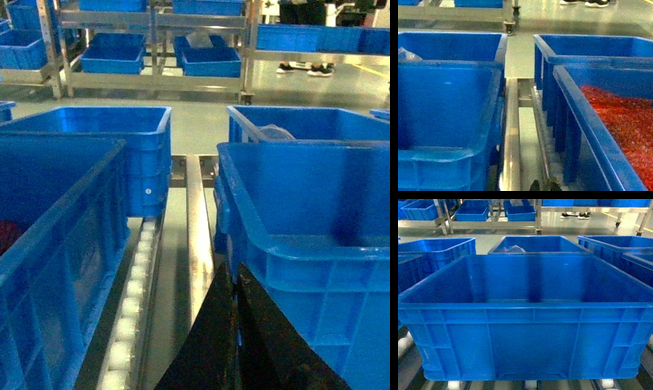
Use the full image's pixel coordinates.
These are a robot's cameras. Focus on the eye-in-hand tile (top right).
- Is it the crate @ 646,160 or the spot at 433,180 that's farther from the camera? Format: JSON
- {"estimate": "crate @ 646,160"}
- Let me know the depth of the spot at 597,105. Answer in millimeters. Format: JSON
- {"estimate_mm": 511}
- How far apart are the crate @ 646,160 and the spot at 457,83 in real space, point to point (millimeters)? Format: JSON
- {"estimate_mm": 333}
